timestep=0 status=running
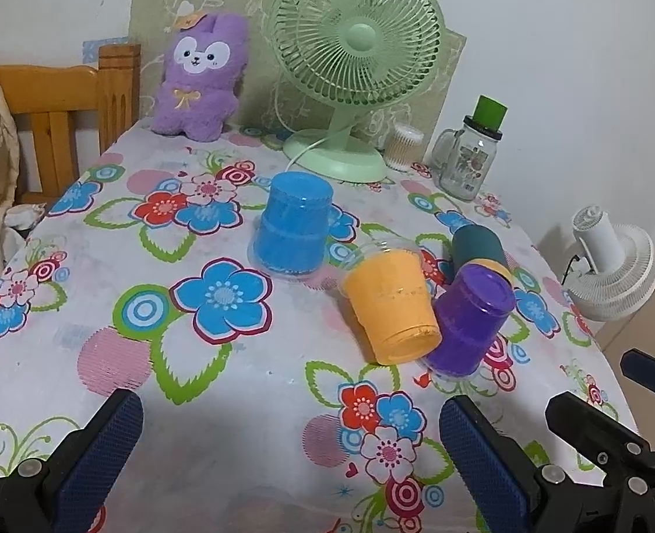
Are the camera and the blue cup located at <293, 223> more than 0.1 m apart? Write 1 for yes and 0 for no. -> 1
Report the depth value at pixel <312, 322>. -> Close to 0.295 m.
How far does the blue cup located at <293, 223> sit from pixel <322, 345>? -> It comes to 0.103 m.
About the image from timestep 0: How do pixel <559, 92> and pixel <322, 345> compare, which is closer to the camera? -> Pixel <322, 345> is in front.
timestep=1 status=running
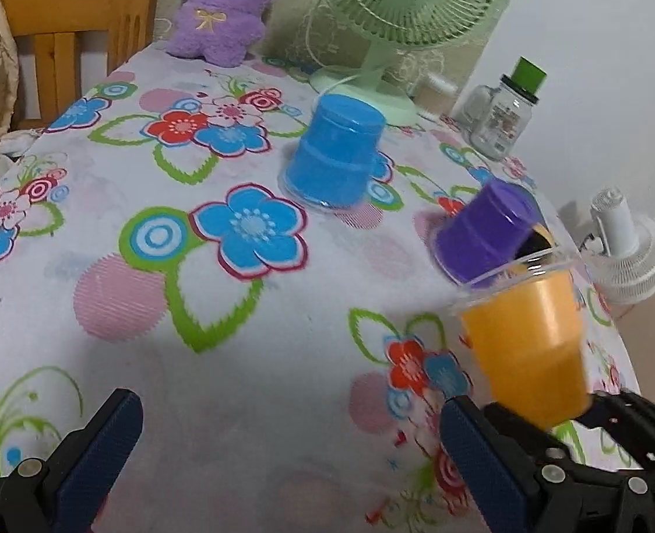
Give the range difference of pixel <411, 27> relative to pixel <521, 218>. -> 0.104 m more distance.
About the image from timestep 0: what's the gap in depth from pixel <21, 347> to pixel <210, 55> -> It's 0.275 m deeper.
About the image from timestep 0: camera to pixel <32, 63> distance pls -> It's 0.436 m away.
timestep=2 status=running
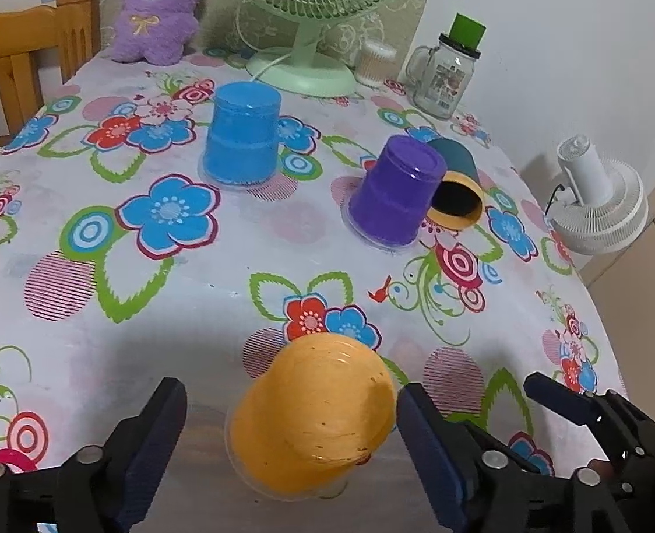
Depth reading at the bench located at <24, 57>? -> 0.394 m from the camera.
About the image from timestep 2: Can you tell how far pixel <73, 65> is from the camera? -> 0.437 m or so.
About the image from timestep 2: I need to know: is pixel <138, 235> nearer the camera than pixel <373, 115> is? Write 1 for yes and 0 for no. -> 1
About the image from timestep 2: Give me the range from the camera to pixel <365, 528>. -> It's roughly 0.165 m from the lens.
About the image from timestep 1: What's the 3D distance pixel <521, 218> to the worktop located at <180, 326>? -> roughly 0.247 m
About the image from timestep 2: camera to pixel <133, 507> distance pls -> I'd estimate 0.058 m.
